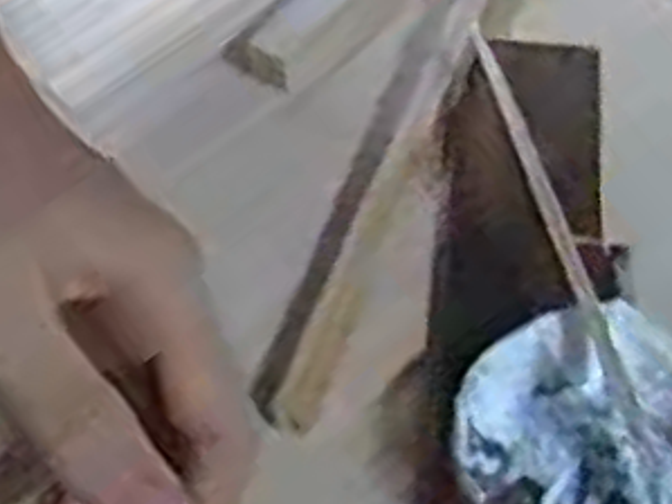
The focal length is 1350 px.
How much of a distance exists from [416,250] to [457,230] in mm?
16

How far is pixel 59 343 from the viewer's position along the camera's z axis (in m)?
0.308

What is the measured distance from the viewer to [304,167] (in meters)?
0.731

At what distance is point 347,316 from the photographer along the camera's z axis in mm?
444

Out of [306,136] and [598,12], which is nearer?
[598,12]

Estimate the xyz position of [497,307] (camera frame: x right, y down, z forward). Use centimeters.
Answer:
(5.3, 1.8, 44.2)

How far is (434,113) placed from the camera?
18.82 inches

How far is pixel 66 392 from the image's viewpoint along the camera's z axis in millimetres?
307

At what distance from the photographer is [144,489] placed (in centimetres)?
30.5

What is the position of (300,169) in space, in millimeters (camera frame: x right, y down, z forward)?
(-18, -44, 732)

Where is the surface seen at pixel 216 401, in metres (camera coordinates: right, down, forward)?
(-0.027, 0.035, 0.334)

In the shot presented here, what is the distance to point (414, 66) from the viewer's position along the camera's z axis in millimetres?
489

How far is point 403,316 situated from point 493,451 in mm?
57

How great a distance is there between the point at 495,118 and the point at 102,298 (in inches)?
7.03

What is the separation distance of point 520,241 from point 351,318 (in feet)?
0.201

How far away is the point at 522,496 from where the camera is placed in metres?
0.401

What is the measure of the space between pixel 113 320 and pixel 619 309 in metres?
0.168

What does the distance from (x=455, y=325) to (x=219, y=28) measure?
14.36 inches

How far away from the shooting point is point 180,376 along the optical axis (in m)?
0.329
